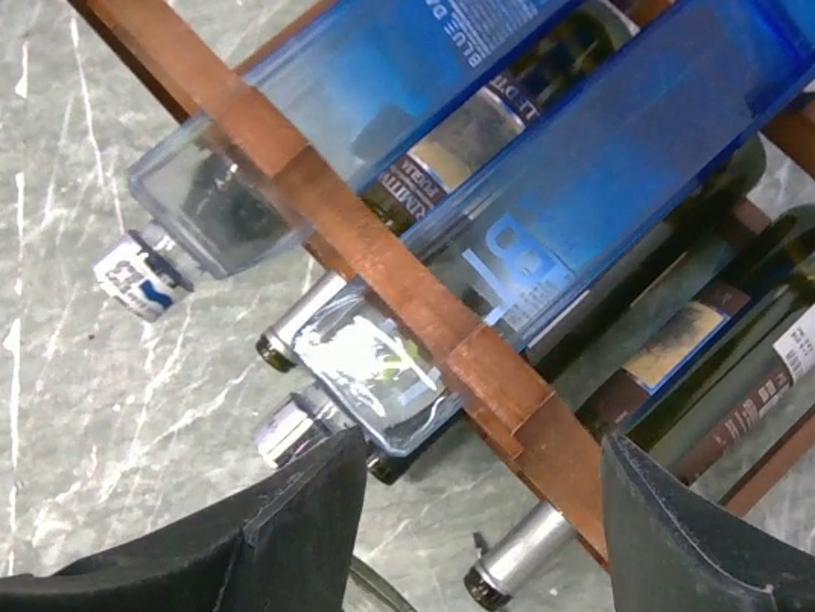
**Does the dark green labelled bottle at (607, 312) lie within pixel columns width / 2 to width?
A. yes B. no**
A

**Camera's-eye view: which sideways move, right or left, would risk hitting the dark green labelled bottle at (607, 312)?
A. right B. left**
A

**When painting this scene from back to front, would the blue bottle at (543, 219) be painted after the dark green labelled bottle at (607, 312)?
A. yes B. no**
A

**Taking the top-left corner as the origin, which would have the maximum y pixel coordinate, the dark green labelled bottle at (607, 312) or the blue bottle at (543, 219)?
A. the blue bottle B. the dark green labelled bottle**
B

